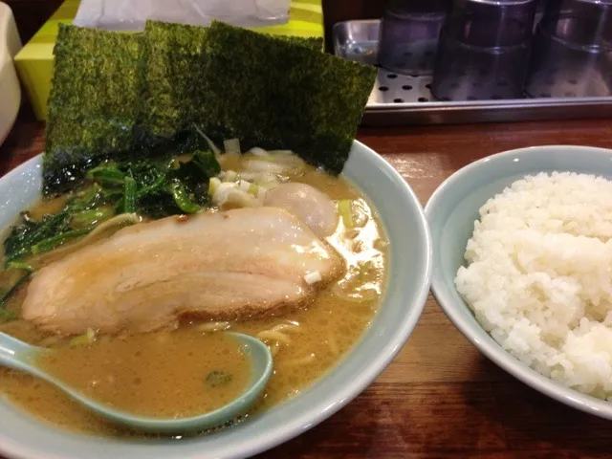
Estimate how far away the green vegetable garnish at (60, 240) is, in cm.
27.7
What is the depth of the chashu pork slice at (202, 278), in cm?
25.0
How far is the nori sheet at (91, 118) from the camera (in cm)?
31.5
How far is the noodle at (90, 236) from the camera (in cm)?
28.2
